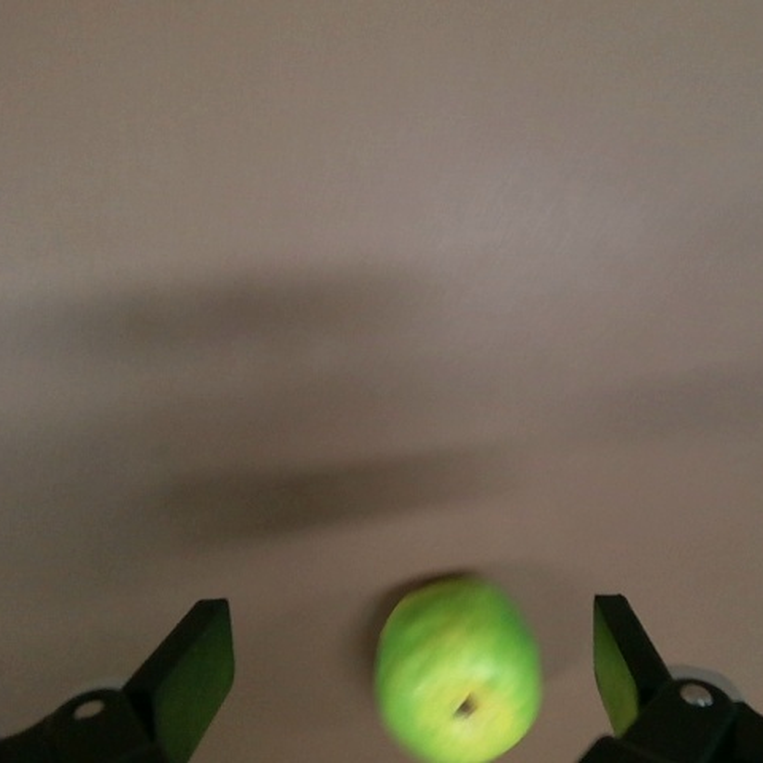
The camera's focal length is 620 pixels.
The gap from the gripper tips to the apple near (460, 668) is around 11.6 centimeters.
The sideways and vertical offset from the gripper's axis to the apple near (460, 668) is 1.4 centimeters right and 7.3 centimeters down.
